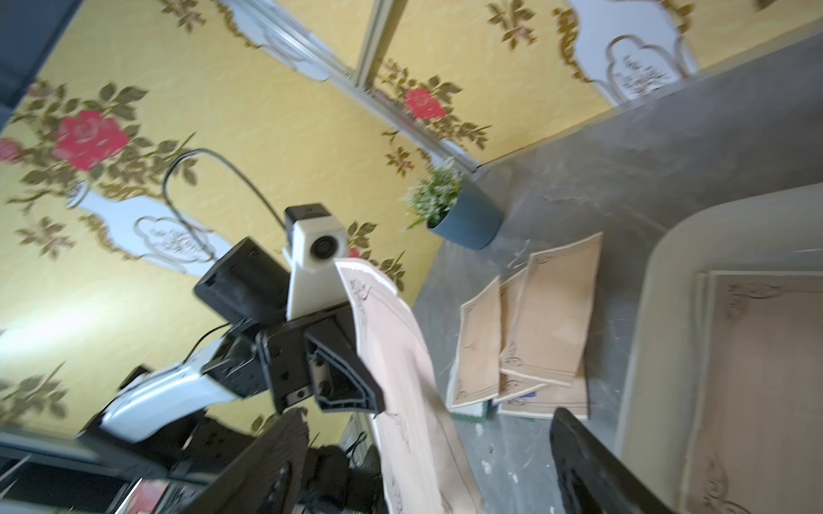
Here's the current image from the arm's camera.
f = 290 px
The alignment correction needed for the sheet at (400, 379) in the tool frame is 0.4 in left and 1.4 in down.
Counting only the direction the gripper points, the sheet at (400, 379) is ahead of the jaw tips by 2.0 in.
